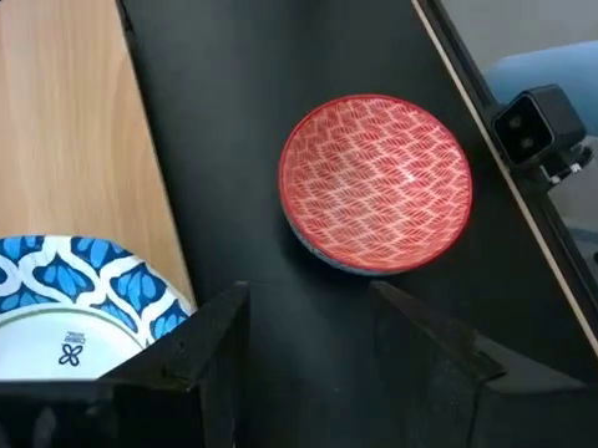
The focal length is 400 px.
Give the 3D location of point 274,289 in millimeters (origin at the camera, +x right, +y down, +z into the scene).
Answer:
(-18, 46, 283)

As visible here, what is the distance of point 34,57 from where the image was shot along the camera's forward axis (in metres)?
0.28

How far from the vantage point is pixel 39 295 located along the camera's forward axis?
19.0 cm

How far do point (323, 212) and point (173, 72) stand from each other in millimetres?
172

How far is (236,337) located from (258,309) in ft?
0.66

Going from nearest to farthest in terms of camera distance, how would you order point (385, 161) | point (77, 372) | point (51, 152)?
point (77, 372) < point (51, 152) < point (385, 161)

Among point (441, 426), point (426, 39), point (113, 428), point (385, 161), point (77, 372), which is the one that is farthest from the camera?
point (426, 39)

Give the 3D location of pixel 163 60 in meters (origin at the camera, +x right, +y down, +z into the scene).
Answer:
(-0.114, -0.138, 0.332)

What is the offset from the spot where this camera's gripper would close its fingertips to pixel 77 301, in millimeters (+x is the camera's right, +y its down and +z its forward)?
(-113, 18, 83)

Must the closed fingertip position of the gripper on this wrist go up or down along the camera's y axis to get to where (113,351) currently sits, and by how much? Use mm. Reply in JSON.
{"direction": "down", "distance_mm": 44}

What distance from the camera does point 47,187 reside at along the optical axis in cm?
24.7

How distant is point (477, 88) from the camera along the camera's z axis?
0.35 metres

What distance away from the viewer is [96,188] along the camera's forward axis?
24.9 centimetres

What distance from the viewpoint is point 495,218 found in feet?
1.04

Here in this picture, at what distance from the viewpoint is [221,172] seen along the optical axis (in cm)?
30.6

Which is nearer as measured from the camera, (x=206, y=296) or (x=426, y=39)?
(x=206, y=296)

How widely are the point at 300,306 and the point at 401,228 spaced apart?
0.09 meters

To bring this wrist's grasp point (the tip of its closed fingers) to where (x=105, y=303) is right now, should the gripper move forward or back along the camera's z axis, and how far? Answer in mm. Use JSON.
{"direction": "forward", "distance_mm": 79}

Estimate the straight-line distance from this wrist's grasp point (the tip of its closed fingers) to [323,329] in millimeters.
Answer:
177

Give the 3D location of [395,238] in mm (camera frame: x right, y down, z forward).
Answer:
(68, 10, 291)

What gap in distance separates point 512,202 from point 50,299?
12.64 inches

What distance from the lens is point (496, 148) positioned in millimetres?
334

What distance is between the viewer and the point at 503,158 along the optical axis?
0.33 meters

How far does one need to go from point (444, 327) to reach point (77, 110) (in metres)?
0.28

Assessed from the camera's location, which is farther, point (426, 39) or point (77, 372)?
point (426, 39)

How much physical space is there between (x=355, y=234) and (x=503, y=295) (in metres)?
0.12

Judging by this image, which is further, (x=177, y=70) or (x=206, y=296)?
(x=177, y=70)
